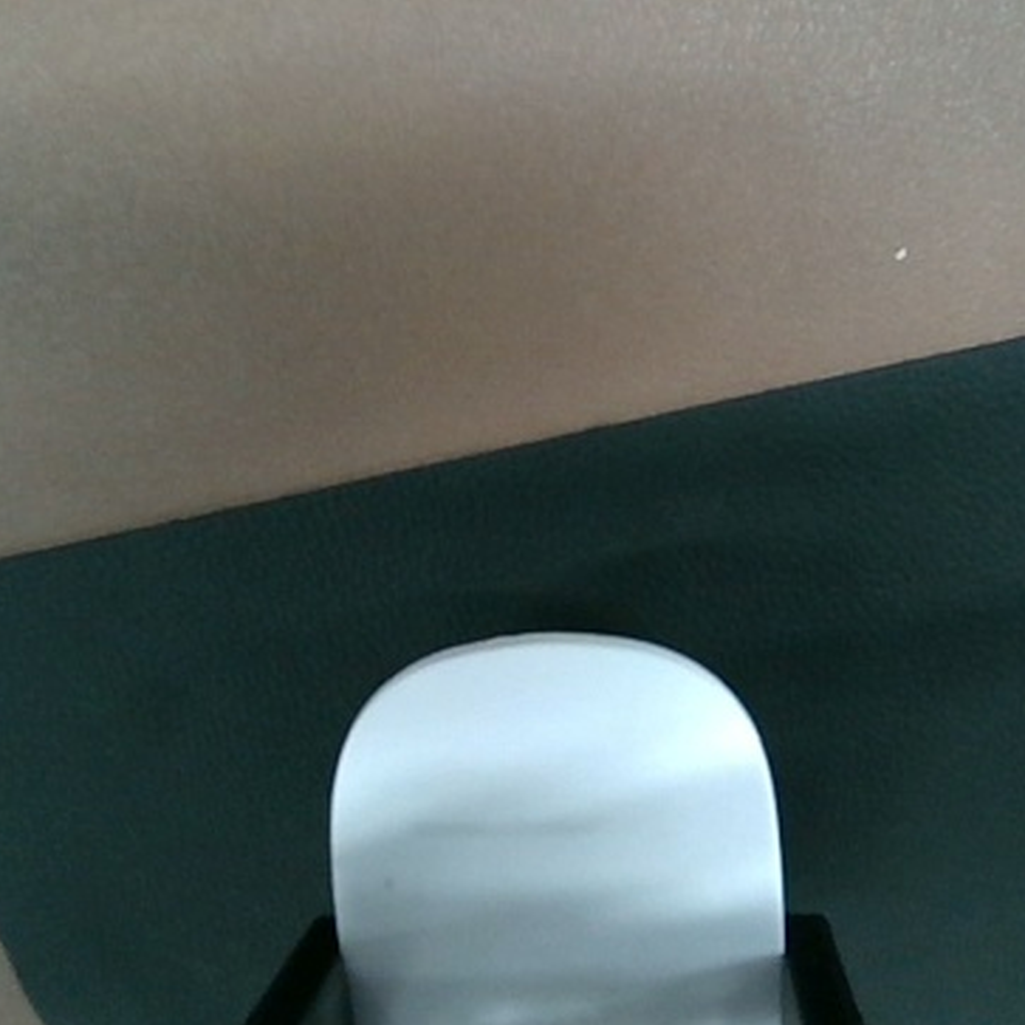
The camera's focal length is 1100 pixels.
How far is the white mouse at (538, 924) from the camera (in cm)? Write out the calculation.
Real size ≈ 6.0 cm
Edges: (340, 924), (783, 924)
Size in the image = 783 − 340 = 443 px
Depth = focal length × real size ÷ size in the image = 1100 × 6.0 ÷ 443 = 14.9 cm
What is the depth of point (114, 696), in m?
0.168
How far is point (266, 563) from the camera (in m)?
0.161
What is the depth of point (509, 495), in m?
0.158
